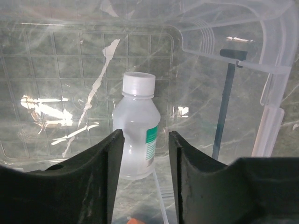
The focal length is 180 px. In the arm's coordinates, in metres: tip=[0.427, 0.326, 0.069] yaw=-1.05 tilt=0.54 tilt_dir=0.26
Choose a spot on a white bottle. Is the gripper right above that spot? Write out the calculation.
White bottle: at (138, 116)
Where the gripper would land: (148, 127)
Offset right in the image ≈ -0.008 m
Offset up in the image ≈ 0.010 m
Image right, in the arm's axes = (cos(yaw), sin(yaw)) = (cos(-1.05), sin(-1.05)) = (0.498, -0.867)
Image up, in the arm's axes = (-sin(yaw), cos(yaw)) = (0.867, 0.498)
Move = offset right × image right + offset up × image up = -0.008 × (0.498, -0.867) + 0.010 × (0.867, 0.498) = (0.005, 0.012) m
Goal = tip + move = (0.427, 0.326) + (0.005, 0.012) = (0.432, 0.338) m
Distance to move = √(0.005² + 0.012²) = 0.013 m
Lined up (within 0.02 m)? 0.013 < 0.02, so yes
